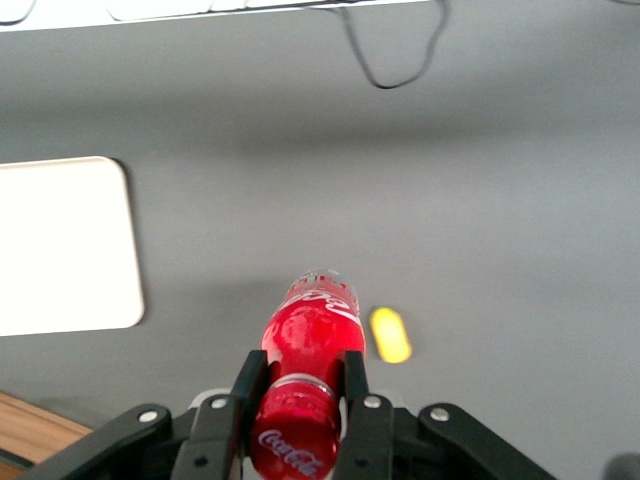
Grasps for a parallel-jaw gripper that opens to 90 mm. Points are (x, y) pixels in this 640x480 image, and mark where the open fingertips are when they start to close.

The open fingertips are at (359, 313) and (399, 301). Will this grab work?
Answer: No

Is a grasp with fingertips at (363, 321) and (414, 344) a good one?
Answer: Yes

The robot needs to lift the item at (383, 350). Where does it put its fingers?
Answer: [[368, 338], [407, 325]]

